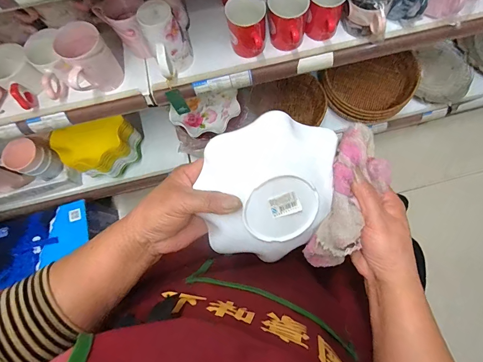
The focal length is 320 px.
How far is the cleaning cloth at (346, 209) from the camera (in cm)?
34.6
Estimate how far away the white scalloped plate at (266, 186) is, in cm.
33.7
